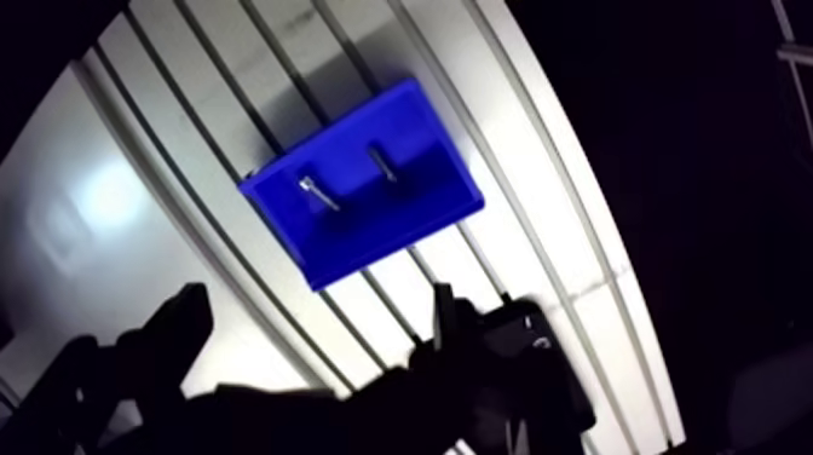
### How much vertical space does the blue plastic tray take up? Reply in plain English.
I'd say 7.1 cm.

